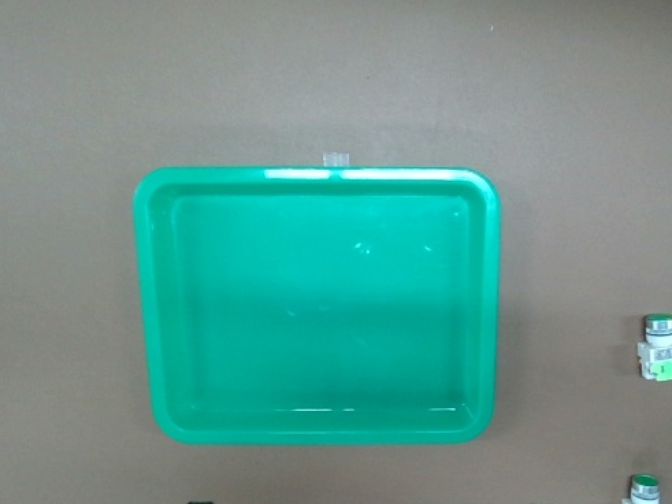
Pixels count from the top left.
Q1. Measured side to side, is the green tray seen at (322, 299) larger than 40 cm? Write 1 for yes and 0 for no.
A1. 0

